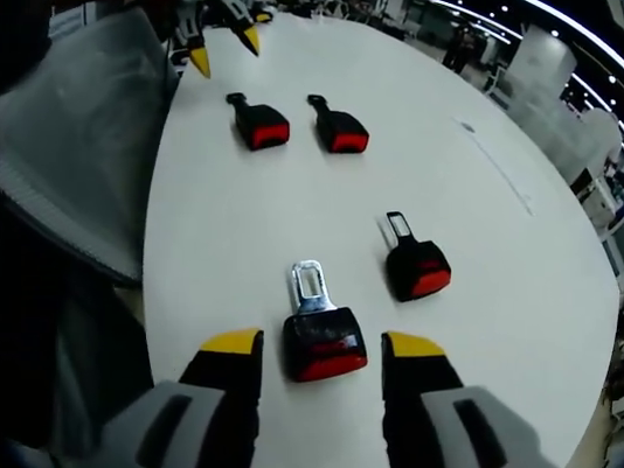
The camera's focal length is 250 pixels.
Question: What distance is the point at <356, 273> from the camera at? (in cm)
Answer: Approx. 20.3 cm.

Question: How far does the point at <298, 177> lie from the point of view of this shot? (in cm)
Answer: Approx. 25.1 cm.

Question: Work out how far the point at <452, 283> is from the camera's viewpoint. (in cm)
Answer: Approx. 21.6 cm.

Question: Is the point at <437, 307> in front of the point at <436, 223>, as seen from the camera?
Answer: Yes.

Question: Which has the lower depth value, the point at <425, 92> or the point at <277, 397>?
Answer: The point at <277, 397>.

